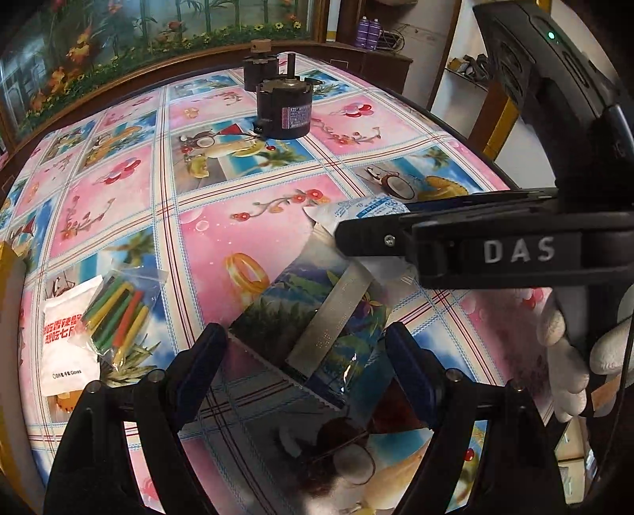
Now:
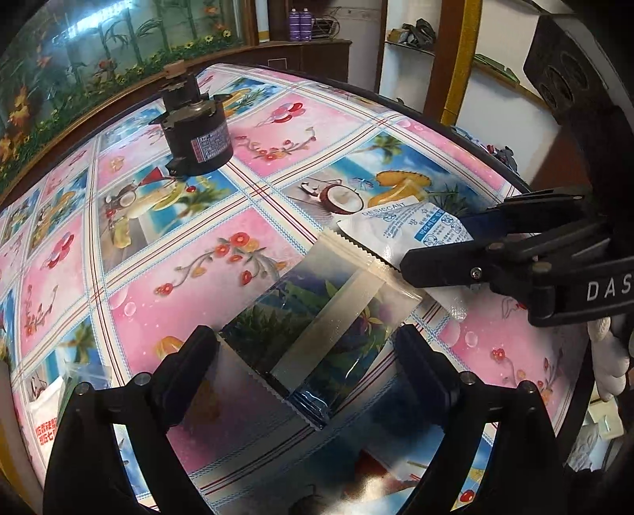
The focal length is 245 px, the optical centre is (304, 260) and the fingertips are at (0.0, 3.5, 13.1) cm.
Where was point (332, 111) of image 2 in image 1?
[396, 119]
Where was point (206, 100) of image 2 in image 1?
[297, 79]
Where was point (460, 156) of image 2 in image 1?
[494, 180]
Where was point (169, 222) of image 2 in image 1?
[250, 168]
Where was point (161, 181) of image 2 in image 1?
[240, 135]
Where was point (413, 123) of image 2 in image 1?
[460, 145]
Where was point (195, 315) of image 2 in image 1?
[268, 241]
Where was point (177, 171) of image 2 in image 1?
[262, 130]
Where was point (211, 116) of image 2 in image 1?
[304, 93]
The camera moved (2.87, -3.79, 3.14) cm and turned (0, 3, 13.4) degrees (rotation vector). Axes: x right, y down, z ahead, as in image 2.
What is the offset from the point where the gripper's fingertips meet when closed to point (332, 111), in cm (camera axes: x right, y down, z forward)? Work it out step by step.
In image 1: (396, 119)
Lens distortion: too large to triangulate
Depth ≈ 24.0 cm
Right of the camera ≈ 3.2 cm
Down from the camera ≈ -16.9 cm
Offset = (right, down, depth) − fingertips = (3.2, -16.9, 24.0) − (0.0, 3.5, 13.1) = (3.2, -20.4, 10.9) cm
Would closing now pinch that exact spot? no
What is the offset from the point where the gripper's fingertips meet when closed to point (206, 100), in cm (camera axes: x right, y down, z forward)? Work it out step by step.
In image 1: (297, 79)
Lens distortion: too large to triangulate
Depth ≈ 17.9 cm
Right of the camera ≈ -9.2 cm
Down from the camera ≈ -14.9 cm
Offset = (right, down, depth) − fingertips = (-9.2, -14.9, 17.9) − (0.0, 3.5, 13.1) = (-9.2, -18.4, 4.8) cm
Would closing now pinch that exact spot? no
